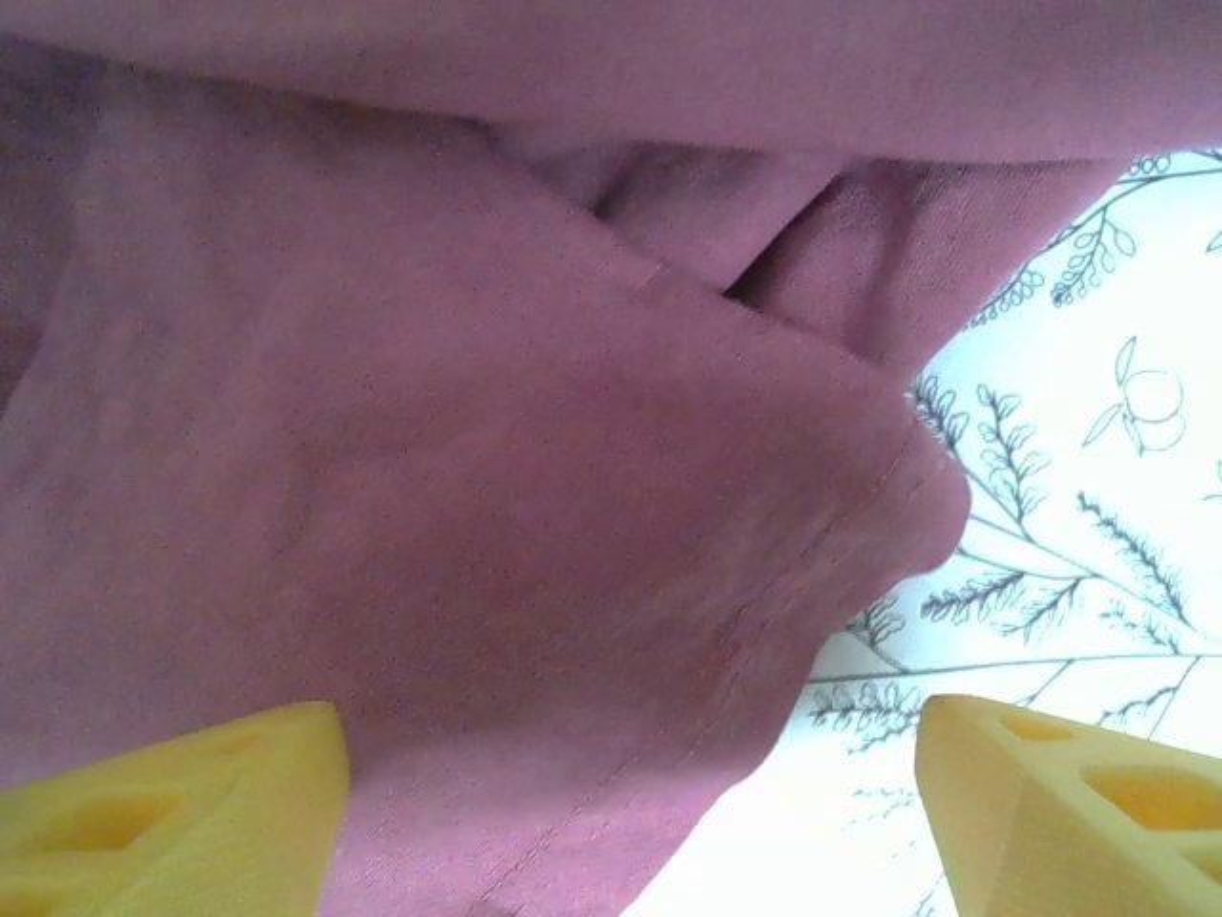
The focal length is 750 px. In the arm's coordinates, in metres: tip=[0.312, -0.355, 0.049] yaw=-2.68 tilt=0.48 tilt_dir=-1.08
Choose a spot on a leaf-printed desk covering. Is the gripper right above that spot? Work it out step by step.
Leaf-printed desk covering: at (1075, 402)
Where the gripper would land: (632, 696)
Error right in the picture ≈ 0.074 m
Error up in the picture ≈ 0.044 m
Picture right, in the arm's axes = (cos(yaw), sin(yaw)) = (cos(-2.68), sin(-2.68)) = (-0.895, -0.445)
Picture up, in the arm's axes = (-sin(yaw), cos(yaw)) = (0.445, -0.895)
Move = error right × picture right + error up × picture up = 0.074 × (-0.895, -0.445) + 0.044 × (0.445, -0.895) = (-0.047, -0.072) m
New position = tip + move = (0.312, -0.355) + (-0.047, -0.072) = (0.265, -0.427) m
Distance to move = √((-0.047)² + (-0.072)²) = 0.086 m
Lined up (within 0.02 m)? 0.086 ≥ 0.02, so no
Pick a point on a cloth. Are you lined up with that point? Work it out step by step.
Cloth: at (461, 402)
Where the gripper would land: (632, 696)
Error right in the picture ≈ -0.023 m
Error up in the picture ≈ 0.043 m
Picture right, in the arm's axes = (cos(yaw), sin(yaw)) = (cos(-2.68), sin(-2.68)) = (-0.895, -0.445)
Picture up, in the arm's axes = (-sin(yaw), cos(yaw)) = (0.445, -0.895)
Move = error right × picture right + error up × picture up = -0.023 × (-0.895, -0.445) + 0.043 × (0.445, -0.895) = (0.040, -0.028) m
New position = tip + move = (0.312, -0.355) + (0.040, -0.028) = (0.352, -0.383) m
Distance to move = √(0.040² + (-0.028)²) = 0.049 m
Lined up (within 0.02 m)? 0.049 ≥ 0.02, so no
